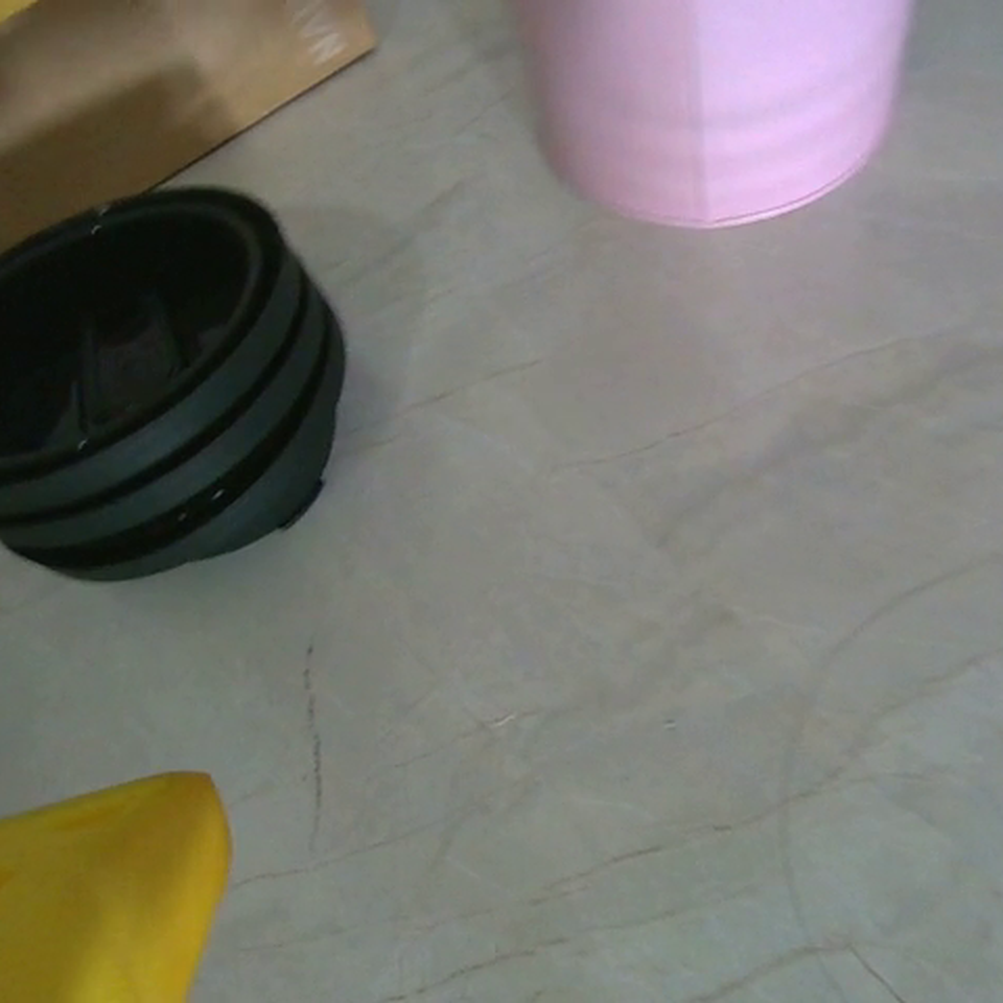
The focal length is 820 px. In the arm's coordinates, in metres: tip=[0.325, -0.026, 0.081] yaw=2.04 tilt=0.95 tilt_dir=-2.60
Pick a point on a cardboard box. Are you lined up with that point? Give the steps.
Cardboard box: at (92, 99)
Going straight down, the gripper lands at: (672, 862)
Offset right in the picture ~ -0.151 m
Offset up in the picture ~ 0.193 m
Picture right, in the arm's axes = (cos(yaw), sin(yaw)) = (cos(2.04), sin(2.04)) = (-0.452, 0.892)
Picture up, in the arm's axes = (-sin(yaw), cos(yaw)) = (-0.892, -0.452)
Move = offset right * picture right + offset up * picture up = -0.151 * (-0.452, 0.892) + 0.193 * (-0.892, -0.452) = (-0.104, -0.222) m
New position = tip + move = (0.325, -0.026) + (-0.104, -0.222) = (0.221, -0.248) m
Length of the move = sqrt((-0.104)**2 + (-0.222)**2) = 0.245 m
Lined up (within 0.02 m)? 0.245 >= 0.02, so no
